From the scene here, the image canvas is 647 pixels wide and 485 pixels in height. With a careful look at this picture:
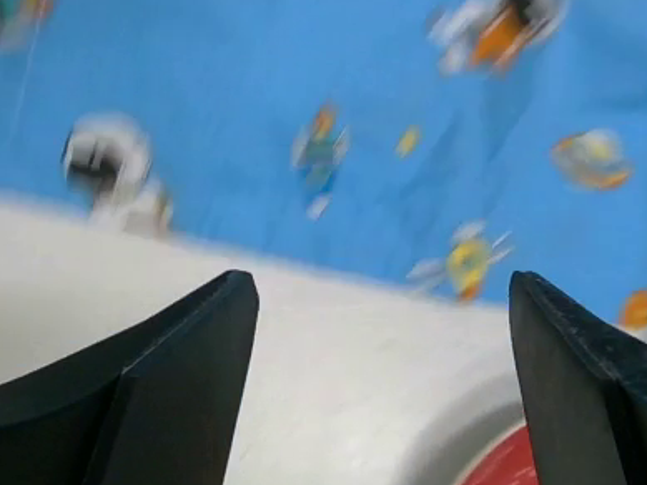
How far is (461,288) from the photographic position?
38.5 centimetres

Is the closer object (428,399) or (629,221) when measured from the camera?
(428,399)

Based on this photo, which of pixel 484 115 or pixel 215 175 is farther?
pixel 484 115

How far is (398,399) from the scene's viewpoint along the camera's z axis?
383 millimetres

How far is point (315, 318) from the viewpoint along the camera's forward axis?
0.36 metres

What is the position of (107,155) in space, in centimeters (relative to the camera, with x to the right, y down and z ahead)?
(-10.1, -4.2, 31.9)

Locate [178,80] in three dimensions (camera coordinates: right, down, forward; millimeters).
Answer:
(-69, -79, 323)

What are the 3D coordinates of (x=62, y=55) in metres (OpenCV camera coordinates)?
(-0.118, -0.086, 0.308)

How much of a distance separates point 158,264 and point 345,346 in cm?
11.0

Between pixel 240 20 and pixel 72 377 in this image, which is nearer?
pixel 72 377

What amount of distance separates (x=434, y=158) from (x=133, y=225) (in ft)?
0.54

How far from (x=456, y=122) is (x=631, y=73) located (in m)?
0.14

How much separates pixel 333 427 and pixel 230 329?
254mm

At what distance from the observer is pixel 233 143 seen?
1.095 ft

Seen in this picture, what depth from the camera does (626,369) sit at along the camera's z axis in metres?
0.08

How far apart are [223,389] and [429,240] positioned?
0.26 m

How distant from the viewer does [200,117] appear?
0.33 meters

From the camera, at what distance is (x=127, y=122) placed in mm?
319

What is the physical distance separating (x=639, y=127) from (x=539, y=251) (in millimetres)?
114

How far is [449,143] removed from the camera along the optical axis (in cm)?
37.1

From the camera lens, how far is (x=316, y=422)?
369 millimetres

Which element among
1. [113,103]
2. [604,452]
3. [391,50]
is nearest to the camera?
[604,452]

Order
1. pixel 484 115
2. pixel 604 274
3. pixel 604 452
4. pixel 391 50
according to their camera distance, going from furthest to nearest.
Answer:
pixel 604 274, pixel 484 115, pixel 391 50, pixel 604 452
